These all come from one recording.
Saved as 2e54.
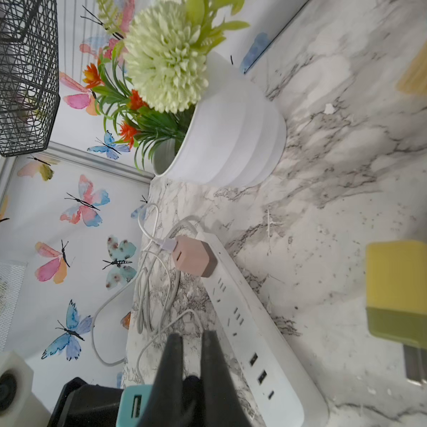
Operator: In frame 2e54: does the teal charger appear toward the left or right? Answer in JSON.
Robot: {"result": "left"}
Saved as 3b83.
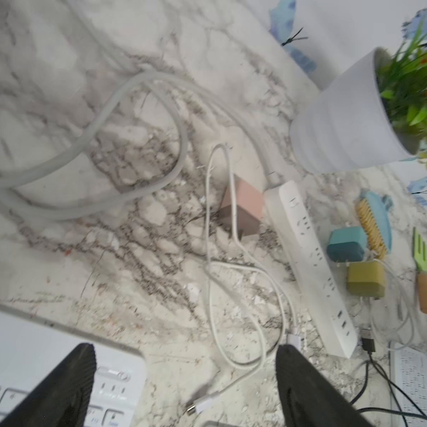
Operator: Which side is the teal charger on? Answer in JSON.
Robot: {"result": "right"}
